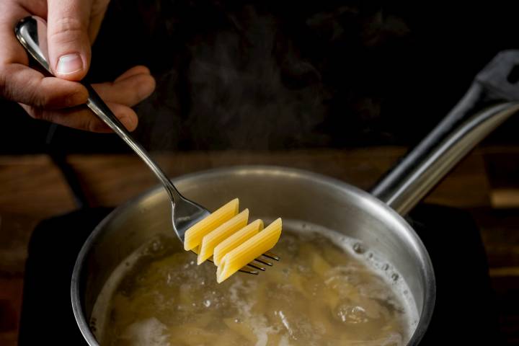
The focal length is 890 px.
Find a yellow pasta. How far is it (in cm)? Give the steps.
Pixel: (249, 251)
Edges: (216, 276), (281, 225)
Apparent size = √((281 − 216)² + (276 − 225)²) = 83 px
Physical size ≈ 4.3 cm
Depth = focal length × physical size / apparent size = 890 × 4.3 / 83 = 46.1 cm
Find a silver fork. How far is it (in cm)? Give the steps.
Pixel: (99, 107)
Edges: (19, 22), (250, 273)
Apparent size = √((250 − 19)² + (273 − 22)²) = 341 px
Physical size ≈ 19.2 cm
Depth = focal length × physical size / apparent size = 890 × 19.2 / 341 = 50.1 cm
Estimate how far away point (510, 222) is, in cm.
62.0
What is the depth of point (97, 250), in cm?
49.0
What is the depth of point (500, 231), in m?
0.612
